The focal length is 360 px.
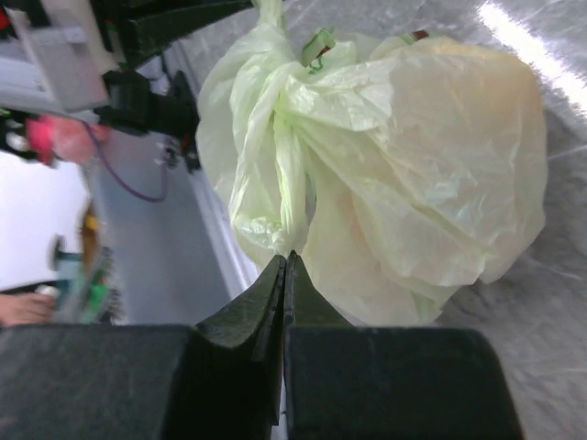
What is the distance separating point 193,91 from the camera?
61.4cm

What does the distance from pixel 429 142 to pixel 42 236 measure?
6.999ft

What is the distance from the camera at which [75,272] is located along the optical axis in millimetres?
1623

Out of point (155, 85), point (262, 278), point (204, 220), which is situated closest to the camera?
point (262, 278)

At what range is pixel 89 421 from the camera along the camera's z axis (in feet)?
0.095

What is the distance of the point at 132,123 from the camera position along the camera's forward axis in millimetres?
529

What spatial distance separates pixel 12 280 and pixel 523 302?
7.208ft

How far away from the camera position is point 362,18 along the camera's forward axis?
0.367 metres

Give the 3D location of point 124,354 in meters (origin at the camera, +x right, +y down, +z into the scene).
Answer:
(-0.016, 0.012, 0.032)

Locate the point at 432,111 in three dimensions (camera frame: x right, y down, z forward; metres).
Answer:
(0.070, -0.056, 0.189)

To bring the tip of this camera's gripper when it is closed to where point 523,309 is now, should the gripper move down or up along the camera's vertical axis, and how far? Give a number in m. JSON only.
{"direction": "down", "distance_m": 0.047}

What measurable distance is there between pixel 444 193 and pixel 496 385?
173mm

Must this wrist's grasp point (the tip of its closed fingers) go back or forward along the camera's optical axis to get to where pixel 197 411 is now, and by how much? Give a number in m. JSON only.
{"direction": "back", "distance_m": 0.111}

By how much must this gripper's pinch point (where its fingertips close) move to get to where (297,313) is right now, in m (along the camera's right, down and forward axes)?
(0.005, 0.004, -0.063)

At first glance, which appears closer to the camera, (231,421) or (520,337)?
(231,421)

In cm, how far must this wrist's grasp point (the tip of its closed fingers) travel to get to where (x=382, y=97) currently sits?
9.9

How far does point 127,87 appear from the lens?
50.9 centimetres

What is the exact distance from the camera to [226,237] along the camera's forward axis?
532 mm

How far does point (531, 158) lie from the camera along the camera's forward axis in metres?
0.196

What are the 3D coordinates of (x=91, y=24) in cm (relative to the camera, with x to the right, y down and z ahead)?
(-11.5, -10.7, 19.7)

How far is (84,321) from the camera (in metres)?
1.020

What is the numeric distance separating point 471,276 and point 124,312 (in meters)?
0.829

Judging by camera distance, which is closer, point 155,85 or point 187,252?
point 187,252

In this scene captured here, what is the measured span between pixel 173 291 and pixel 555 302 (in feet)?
1.894

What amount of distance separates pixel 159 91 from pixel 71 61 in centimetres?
57.2

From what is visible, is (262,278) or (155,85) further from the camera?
(155,85)

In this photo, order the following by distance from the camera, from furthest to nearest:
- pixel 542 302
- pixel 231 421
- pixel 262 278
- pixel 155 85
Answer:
pixel 155 85 > pixel 542 302 > pixel 262 278 > pixel 231 421
